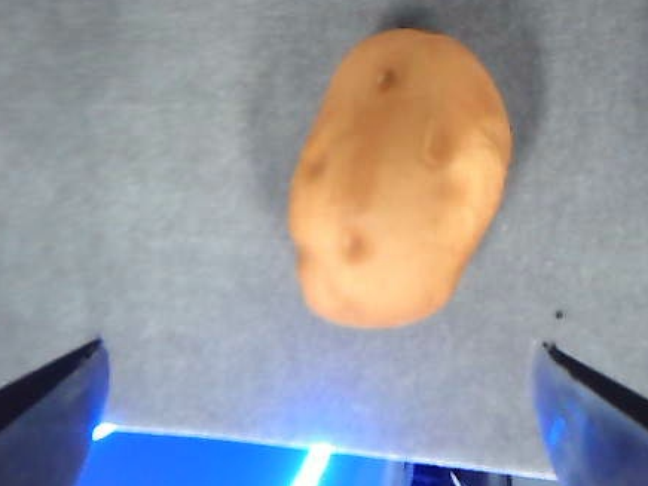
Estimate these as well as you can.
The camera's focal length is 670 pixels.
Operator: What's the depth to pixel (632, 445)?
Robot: 82 mm.
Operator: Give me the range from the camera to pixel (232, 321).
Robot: 271 mm.
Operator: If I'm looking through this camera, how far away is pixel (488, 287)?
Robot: 243 mm.
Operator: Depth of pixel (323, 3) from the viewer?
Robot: 238 mm.
